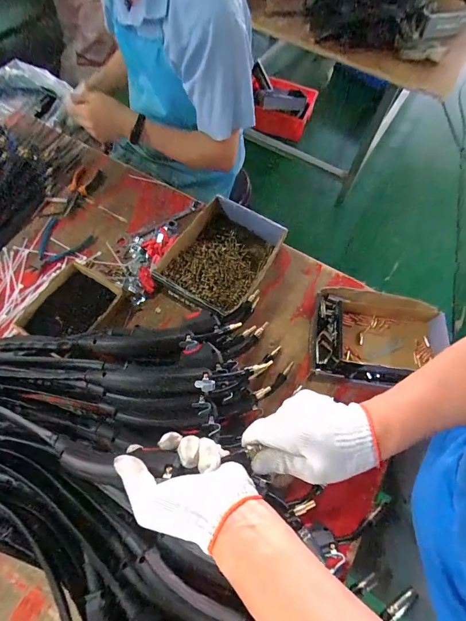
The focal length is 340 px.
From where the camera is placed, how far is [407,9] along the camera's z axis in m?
1.28

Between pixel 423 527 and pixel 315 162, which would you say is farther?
pixel 315 162

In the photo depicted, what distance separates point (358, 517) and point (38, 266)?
79.0 centimetres

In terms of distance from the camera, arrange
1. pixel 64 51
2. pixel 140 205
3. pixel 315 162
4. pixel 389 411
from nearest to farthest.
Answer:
pixel 389 411 → pixel 140 205 → pixel 315 162 → pixel 64 51

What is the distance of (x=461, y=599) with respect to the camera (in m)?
0.39

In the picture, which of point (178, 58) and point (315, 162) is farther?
point (315, 162)

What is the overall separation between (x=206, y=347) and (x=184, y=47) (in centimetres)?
58.3

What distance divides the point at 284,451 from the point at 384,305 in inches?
17.61

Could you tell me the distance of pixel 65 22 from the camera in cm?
200.7

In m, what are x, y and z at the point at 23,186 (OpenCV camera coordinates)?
(-0.490, -0.290, 0.798)

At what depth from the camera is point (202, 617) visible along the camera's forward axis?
0.44 metres

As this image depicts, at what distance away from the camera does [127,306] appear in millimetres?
707

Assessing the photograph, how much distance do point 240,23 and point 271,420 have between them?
2.374 feet

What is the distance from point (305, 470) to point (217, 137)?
2.449 feet

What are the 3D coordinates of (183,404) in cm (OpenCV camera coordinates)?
(-7.6, 14.6, 52.7)

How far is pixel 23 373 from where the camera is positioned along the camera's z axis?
550 mm

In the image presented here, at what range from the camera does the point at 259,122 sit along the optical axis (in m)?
2.29

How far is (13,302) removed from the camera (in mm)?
709

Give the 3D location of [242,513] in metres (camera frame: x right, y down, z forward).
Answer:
(0.009, 0.183, 0.308)

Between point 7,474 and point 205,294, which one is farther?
point 205,294

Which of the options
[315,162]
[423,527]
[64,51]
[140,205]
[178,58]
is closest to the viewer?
[423,527]

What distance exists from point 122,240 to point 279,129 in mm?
1890

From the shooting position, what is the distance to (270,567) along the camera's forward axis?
28.4 cm
